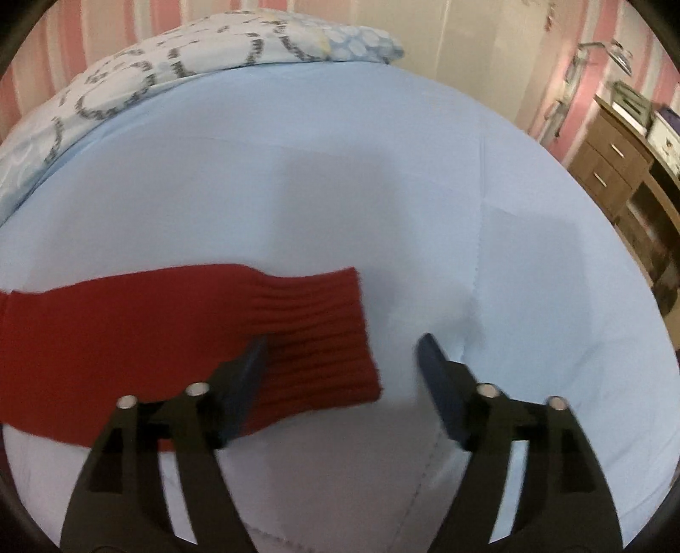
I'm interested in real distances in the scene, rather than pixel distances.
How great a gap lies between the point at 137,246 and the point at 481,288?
23.8 centimetres

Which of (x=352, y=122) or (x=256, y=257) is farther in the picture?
(x=352, y=122)

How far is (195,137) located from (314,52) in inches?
13.43

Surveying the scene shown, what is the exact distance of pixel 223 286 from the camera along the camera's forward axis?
127 millimetres

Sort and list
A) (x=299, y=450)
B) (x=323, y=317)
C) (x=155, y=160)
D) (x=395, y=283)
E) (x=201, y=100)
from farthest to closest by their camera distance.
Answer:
(x=201, y=100) > (x=155, y=160) > (x=395, y=283) > (x=323, y=317) > (x=299, y=450)

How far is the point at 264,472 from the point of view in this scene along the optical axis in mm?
87

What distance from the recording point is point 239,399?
7.6 cm

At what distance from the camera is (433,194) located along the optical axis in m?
0.19

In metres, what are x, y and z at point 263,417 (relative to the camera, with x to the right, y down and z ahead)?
(-0.033, 0.063, 0.098)

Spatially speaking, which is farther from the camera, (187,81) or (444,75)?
(444,75)

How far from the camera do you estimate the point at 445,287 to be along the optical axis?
0.14 meters

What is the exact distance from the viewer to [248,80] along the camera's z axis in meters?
0.32

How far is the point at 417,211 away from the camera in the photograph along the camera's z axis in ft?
0.59

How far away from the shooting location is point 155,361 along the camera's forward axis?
10.4 cm

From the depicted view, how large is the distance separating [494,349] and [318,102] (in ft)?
1.05

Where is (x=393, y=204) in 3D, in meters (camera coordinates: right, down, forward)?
(0.039, -0.049, 0.181)

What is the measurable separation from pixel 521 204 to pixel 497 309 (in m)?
0.13
